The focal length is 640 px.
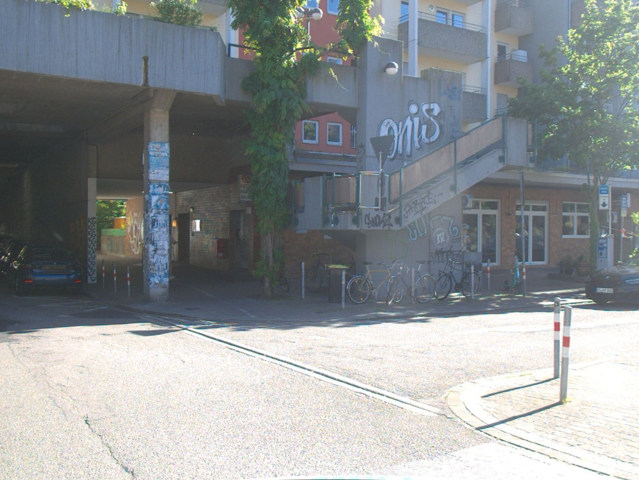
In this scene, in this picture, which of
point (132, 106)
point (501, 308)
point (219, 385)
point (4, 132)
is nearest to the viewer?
point (219, 385)

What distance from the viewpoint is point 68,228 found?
84.4 feet

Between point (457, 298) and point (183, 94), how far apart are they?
28.7 feet

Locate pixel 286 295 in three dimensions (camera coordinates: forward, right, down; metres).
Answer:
(17.65, -0.89, 1.43)

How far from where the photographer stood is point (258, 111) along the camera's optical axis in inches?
647

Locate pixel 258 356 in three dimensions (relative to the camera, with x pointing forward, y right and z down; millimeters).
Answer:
(9280, -879, 1593)

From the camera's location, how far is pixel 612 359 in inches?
336

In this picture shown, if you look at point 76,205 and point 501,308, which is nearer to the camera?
point 501,308

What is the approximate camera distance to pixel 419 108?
60.3 feet

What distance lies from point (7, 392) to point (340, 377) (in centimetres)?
375

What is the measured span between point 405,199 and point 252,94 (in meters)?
5.01

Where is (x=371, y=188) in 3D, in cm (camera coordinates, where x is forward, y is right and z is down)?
(1575, 127, -120)

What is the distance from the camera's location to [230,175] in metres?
25.2

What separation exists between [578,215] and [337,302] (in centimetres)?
1747

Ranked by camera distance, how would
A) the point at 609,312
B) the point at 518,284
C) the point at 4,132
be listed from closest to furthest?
the point at 609,312
the point at 518,284
the point at 4,132

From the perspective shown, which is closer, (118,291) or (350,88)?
(350,88)

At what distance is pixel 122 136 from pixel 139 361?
41.5 ft

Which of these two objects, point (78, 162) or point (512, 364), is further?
point (78, 162)

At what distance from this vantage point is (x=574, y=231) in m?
29.1

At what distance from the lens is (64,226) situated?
2658 centimetres

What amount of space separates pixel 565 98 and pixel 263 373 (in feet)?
65.2

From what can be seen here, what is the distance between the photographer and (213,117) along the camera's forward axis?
1985 centimetres

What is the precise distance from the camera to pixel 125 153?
23.1 meters
